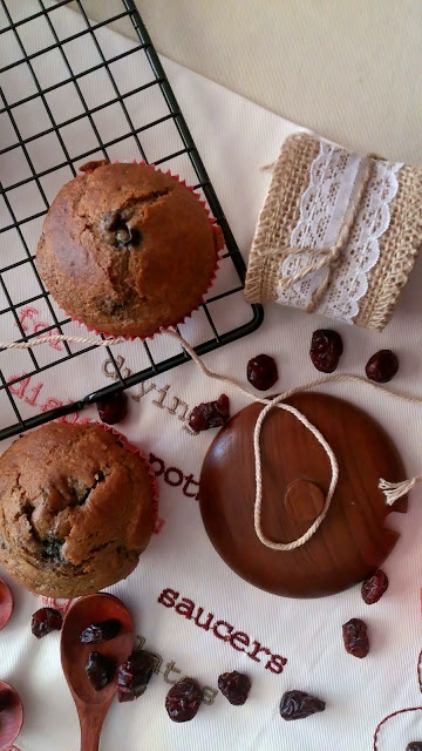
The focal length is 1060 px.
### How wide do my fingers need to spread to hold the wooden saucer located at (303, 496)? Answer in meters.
0.084 metres

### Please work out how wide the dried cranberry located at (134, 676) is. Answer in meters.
0.014 metres

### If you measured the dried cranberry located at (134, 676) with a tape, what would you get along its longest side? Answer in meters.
0.023 metres

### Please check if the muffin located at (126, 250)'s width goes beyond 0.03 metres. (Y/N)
Y

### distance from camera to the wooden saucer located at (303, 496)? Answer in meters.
0.426 metres

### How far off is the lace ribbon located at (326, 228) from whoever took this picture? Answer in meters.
0.397 metres

